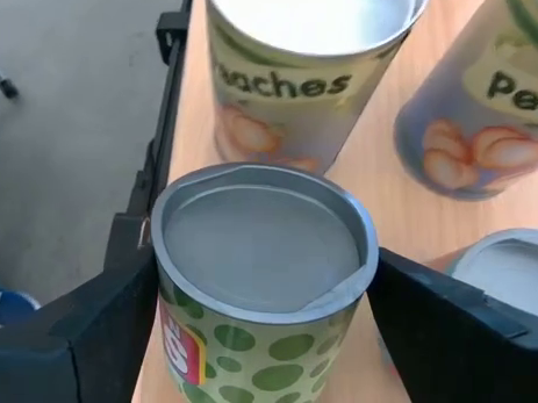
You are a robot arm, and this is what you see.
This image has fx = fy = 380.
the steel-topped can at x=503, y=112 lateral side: Right.
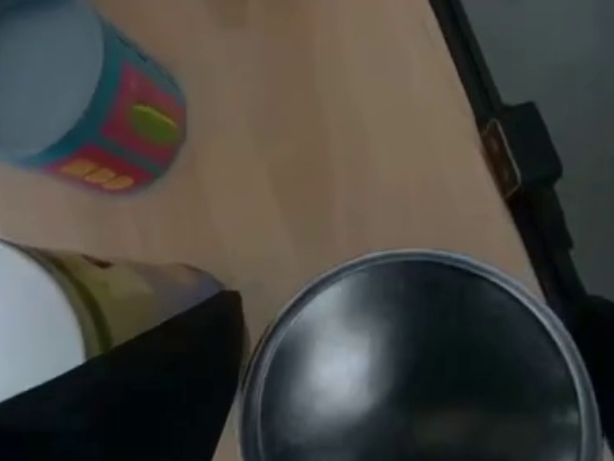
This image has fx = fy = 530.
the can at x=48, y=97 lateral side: Left.
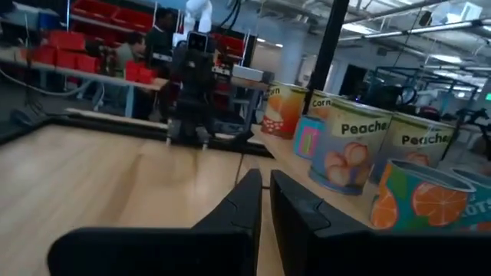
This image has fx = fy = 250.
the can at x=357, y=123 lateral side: Right.
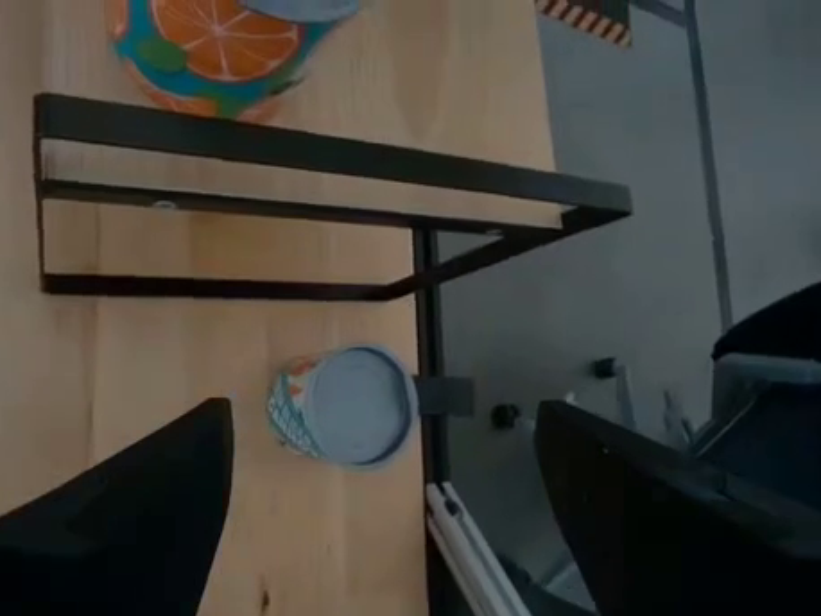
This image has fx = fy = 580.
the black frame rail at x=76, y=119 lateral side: Left.
